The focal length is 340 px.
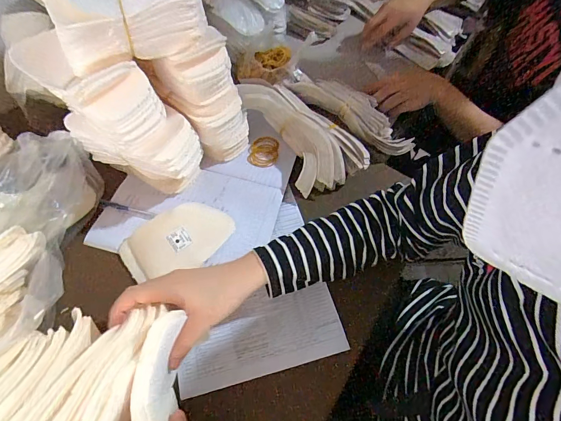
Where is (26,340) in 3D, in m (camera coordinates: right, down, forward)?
(-0.250, 0.128, 0.333)

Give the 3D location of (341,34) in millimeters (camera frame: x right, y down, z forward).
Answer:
(140, -407, 781)

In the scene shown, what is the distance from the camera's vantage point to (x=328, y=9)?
800 millimetres

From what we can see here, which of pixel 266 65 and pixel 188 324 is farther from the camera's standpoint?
pixel 266 65

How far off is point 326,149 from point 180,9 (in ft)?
0.911

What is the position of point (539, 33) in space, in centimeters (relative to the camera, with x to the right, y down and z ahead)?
(53.1, -36.2, 69.2)

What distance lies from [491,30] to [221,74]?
709mm

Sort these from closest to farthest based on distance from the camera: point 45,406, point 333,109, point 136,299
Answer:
point 45,406
point 136,299
point 333,109

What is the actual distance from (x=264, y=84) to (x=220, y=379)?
0.460 m

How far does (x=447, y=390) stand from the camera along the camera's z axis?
1.161ft

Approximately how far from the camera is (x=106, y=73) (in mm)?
348

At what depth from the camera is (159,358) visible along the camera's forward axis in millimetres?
325

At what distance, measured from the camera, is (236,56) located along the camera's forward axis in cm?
64.8

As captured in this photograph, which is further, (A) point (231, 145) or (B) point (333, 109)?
(B) point (333, 109)

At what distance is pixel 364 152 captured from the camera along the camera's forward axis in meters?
0.533

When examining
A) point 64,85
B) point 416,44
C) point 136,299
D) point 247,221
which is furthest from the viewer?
point 416,44

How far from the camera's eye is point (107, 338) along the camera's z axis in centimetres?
33.4

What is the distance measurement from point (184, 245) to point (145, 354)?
6.87 inches

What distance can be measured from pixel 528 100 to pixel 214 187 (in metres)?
0.643

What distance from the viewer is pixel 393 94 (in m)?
0.619

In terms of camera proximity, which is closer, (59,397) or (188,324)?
(59,397)

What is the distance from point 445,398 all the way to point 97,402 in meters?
0.335

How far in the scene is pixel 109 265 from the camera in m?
0.462
